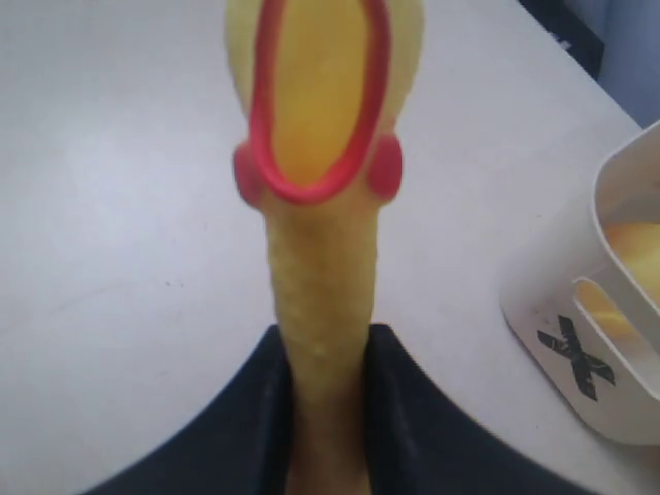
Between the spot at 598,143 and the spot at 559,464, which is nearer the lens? The spot at 559,464
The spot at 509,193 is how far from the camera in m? 0.467 m
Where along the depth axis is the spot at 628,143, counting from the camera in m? 0.306 m
